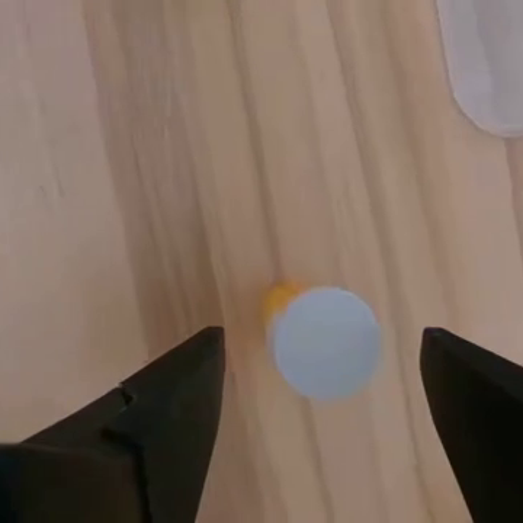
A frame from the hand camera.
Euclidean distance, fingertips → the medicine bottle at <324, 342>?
2 mm.
